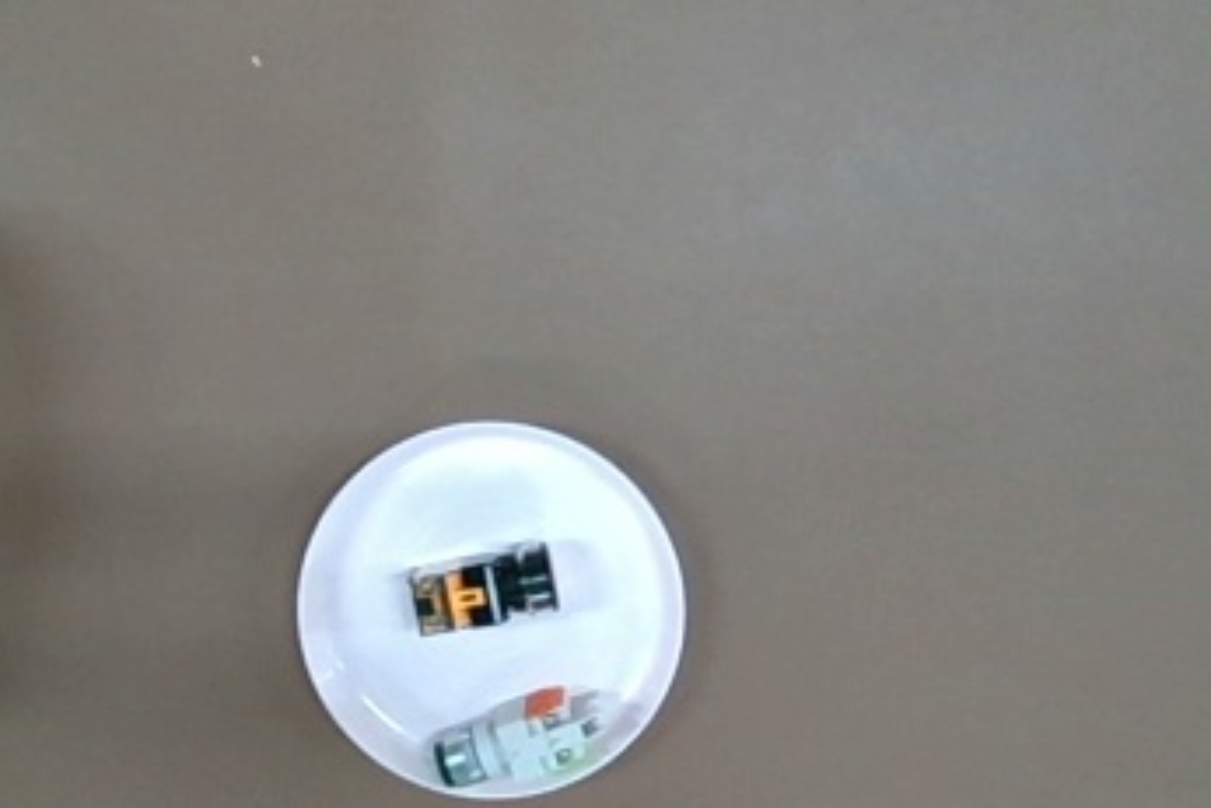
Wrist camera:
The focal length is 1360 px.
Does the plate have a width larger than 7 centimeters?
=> yes
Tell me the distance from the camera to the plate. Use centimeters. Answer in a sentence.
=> Looking through the camera, the plate is about 64.8 centimeters away.
